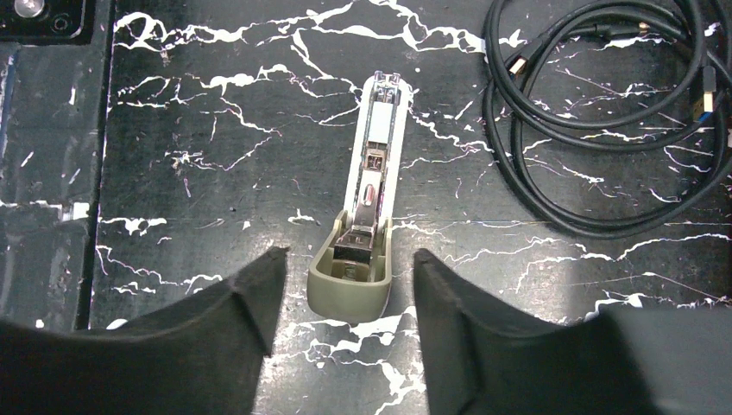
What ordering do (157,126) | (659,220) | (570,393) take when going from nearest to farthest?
(570,393) < (659,220) < (157,126)

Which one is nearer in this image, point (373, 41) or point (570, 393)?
point (570, 393)

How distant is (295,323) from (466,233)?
0.121 meters

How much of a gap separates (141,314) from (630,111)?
342 millimetres

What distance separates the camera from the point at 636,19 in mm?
241

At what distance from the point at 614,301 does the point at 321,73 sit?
23.7cm

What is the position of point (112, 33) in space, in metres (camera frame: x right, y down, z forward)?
(-0.175, -0.123, 0.255)

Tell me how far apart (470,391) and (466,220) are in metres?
0.175

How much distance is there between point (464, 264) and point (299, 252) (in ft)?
0.342

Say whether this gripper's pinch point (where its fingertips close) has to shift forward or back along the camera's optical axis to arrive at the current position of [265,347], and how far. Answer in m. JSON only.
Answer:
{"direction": "back", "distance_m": 0.030}

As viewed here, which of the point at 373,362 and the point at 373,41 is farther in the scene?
the point at 373,41

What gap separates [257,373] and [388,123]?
170mm

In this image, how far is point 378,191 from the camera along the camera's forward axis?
203mm

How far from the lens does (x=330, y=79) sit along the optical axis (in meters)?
0.250

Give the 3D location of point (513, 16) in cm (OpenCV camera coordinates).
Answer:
(10.0, -13.3, 25.4)

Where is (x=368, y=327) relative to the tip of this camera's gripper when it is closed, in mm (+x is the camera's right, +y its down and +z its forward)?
(9, 54, 81)

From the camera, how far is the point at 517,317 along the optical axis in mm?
77

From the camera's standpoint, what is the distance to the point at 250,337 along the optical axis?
0.338ft

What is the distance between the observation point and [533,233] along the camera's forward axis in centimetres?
23.6

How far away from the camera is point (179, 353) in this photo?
65 millimetres

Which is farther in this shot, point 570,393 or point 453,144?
point 453,144

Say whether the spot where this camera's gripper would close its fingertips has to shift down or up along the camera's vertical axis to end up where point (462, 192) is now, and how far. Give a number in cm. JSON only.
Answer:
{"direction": "up", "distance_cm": 3.0}

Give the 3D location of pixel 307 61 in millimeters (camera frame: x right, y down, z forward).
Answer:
(-40, -100, 251)

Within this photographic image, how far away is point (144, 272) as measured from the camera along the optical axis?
23.5cm

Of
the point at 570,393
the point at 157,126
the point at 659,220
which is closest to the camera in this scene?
the point at 570,393

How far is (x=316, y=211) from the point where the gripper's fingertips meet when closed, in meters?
0.095

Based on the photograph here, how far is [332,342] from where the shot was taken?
0.229 meters
